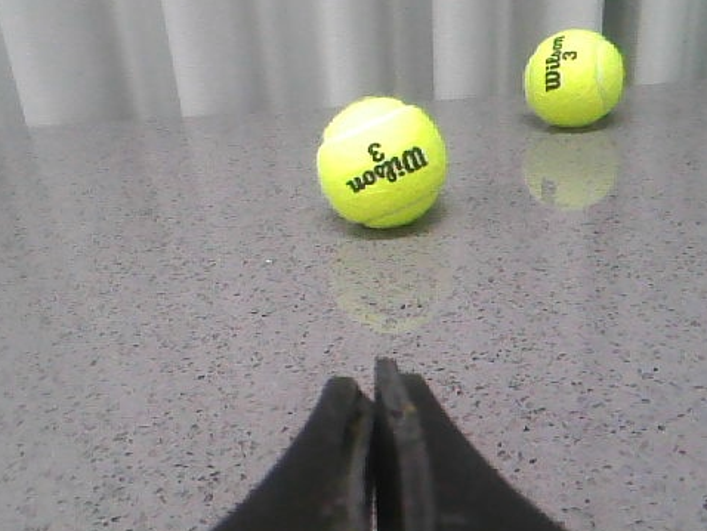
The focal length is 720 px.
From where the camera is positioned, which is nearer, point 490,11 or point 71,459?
point 71,459

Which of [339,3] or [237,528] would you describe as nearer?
[237,528]

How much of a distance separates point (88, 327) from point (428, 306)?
0.150 metres

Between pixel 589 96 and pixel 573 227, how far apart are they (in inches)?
6.43

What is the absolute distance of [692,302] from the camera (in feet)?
0.959

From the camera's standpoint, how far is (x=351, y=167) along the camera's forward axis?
36.1cm

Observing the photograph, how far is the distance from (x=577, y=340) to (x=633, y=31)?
454 mm

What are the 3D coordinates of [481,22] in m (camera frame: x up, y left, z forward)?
(0.211, -0.111, 0.629)

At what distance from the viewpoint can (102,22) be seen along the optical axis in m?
0.643

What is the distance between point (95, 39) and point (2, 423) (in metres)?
0.472

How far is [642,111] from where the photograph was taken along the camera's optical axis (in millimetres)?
553

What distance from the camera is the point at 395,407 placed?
0.105m

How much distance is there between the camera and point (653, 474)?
0.210 meters

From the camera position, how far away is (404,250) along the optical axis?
0.364 meters

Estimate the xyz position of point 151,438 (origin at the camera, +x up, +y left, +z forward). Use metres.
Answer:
(-0.058, 0.068, 0.248)

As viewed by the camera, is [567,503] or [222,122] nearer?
[567,503]

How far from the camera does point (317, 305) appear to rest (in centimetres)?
32.2
